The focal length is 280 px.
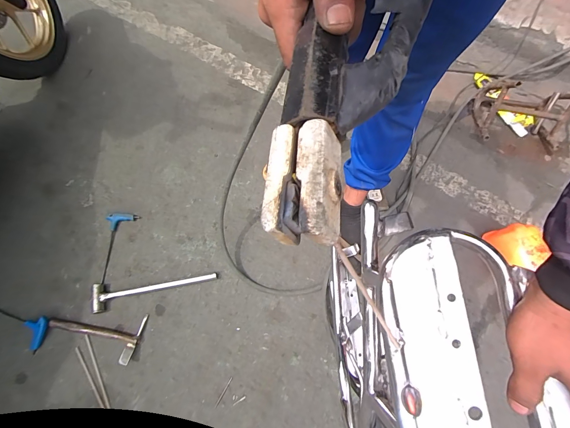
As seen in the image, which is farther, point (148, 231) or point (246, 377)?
point (148, 231)

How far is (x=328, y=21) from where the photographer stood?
162mm

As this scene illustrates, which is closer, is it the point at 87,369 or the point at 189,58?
the point at 87,369

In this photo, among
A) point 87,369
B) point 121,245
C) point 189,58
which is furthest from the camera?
point 189,58

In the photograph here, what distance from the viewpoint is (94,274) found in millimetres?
757

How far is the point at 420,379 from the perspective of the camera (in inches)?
10.31

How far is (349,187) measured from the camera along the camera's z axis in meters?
0.758

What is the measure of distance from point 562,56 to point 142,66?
61.20 inches

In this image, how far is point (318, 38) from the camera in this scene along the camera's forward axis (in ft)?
0.545

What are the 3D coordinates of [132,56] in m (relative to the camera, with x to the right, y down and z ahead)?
(-0.572, -0.591, 1.045)

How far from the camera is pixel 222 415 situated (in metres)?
0.664

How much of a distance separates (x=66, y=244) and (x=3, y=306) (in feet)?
0.622

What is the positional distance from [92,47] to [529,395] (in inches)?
57.09

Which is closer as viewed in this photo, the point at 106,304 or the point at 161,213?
the point at 106,304

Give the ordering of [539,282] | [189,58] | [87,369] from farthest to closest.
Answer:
[189,58] → [87,369] → [539,282]

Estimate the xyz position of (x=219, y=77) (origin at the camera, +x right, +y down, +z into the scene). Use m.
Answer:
(-0.246, -0.510, 1.044)

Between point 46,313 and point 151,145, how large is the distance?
54.7 centimetres

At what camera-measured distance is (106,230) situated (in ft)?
2.640

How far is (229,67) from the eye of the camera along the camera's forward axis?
1056 millimetres

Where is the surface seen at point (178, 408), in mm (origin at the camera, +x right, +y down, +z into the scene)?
(-249, 454, 662)

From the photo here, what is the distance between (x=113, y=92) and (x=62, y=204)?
443 millimetres

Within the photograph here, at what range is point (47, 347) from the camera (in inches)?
26.70

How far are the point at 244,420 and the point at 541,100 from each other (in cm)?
150.7
